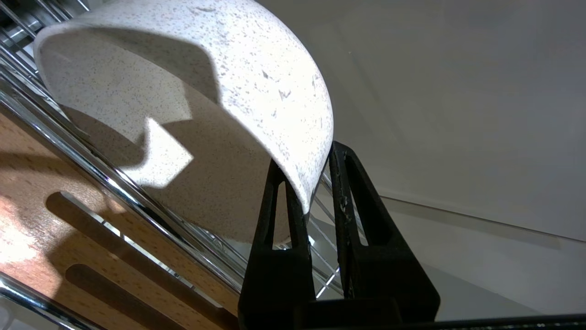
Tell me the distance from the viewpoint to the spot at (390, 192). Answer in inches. 14.3 inches
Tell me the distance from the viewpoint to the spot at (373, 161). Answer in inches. 13.2 inches
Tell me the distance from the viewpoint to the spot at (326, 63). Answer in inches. 10.4 inches
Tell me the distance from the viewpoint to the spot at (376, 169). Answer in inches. 13.7 inches
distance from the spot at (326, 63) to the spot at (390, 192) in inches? 7.1 inches
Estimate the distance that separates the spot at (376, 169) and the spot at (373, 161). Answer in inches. 0.6 inches
